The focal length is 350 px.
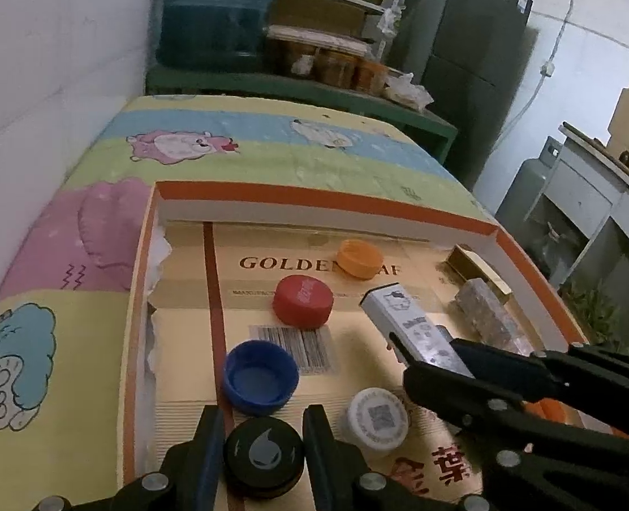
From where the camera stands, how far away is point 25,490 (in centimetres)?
7.2

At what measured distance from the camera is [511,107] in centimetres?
187.1

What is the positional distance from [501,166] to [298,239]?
2273mm

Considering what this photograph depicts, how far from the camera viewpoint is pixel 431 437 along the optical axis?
14.4 centimetres

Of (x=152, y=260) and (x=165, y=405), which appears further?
(x=152, y=260)

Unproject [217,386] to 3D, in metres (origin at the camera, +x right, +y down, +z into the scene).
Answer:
(-0.040, 0.054, 0.132)

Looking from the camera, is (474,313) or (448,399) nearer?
(448,399)

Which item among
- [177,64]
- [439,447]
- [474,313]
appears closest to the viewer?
[439,447]

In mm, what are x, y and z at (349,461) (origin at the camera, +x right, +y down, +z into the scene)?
(11, 55, 83)

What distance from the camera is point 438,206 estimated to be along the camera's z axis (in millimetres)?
381

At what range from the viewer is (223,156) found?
0.333 metres

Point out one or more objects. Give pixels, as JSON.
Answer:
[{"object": "barcode", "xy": [298, 346]}]

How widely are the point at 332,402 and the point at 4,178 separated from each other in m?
0.239

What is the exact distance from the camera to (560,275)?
1.201 m

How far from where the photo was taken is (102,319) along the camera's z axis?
148 mm

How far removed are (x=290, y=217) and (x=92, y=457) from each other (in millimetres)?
192

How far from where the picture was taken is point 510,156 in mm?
1945

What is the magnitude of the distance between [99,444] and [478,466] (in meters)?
0.177
